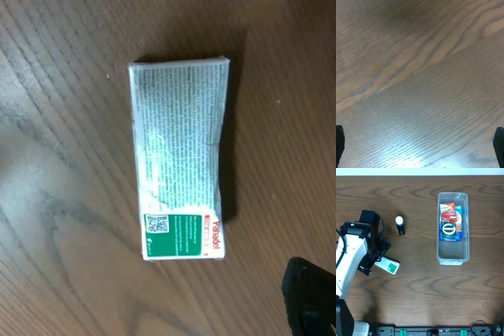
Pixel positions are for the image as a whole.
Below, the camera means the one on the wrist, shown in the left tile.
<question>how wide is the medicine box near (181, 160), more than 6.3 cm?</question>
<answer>no</answer>
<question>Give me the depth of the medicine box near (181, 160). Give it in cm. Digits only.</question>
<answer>16.0</answer>
